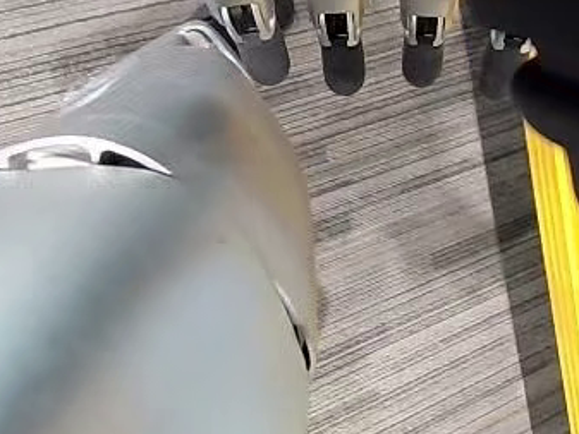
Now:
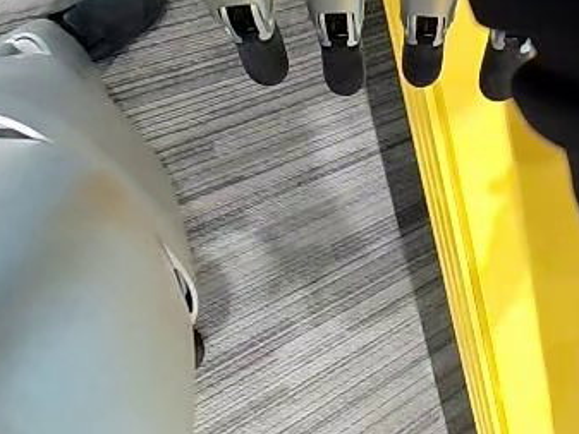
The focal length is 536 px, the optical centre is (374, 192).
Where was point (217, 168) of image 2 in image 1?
[327, 172]
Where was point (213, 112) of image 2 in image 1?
[328, 117]
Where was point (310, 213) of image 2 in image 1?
[412, 221]
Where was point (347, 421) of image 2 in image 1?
[435, 433]
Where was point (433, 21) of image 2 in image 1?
on the gripper
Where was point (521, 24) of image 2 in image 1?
on the gripper
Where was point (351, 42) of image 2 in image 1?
on the gripper
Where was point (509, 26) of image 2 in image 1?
on the gripper
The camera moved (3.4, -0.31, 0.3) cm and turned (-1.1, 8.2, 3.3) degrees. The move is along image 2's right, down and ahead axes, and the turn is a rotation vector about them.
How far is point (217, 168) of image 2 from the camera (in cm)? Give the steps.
Match in image 1: (327, 172)
Lens distortion: small
Corrected for the turn = (327, 172) rotated by (1.1, -8.2, -3.3) degrees = (247, 166)
Shift in x = 247 − 217 = 30 px
Pixels from centre = 247 − 374 = -127 px
Depth = (focal length × move right − pixels from centre × move ahead) ÷ shift = (536 × 3.4 − (-127) × 0.3) ÷ 30 = (1822.4 − (-38.1)) ÷ 30 = 1860.5 ÷ 30 = 62.0 cm
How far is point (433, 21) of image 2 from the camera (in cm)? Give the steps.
Match in image 1: it moves with the camera, so can't triangulate
Estimated depth ≈ 15.6 cm
